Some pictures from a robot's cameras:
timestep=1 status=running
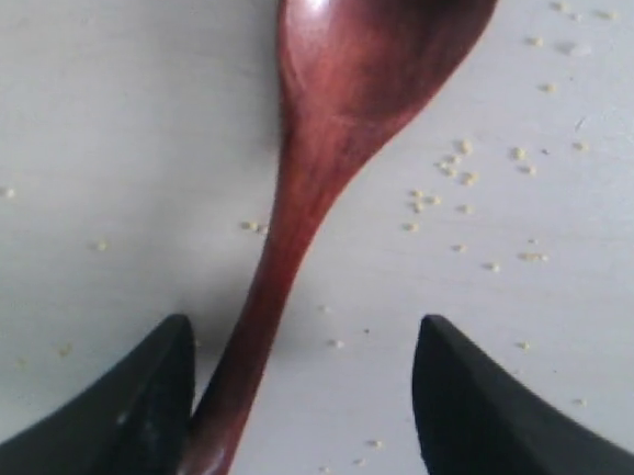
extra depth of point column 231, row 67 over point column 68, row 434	39 mm
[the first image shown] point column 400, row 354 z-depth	141 mm
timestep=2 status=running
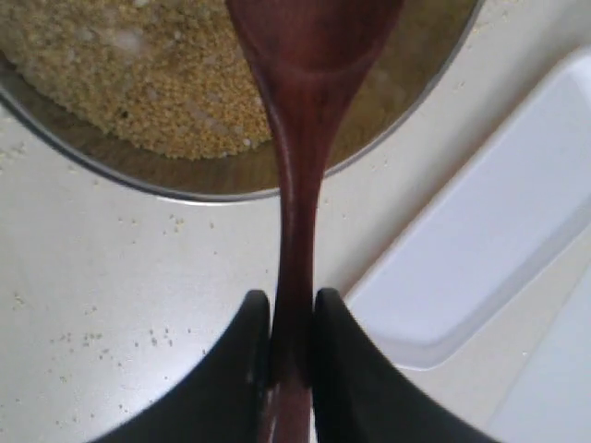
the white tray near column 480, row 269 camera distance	377 mm
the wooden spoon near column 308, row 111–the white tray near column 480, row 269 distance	326 mm
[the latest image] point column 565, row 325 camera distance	525 mm
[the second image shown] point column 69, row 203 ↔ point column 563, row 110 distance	294 mm
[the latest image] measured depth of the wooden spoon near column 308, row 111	99 mm
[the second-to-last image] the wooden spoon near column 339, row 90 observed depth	104 mm
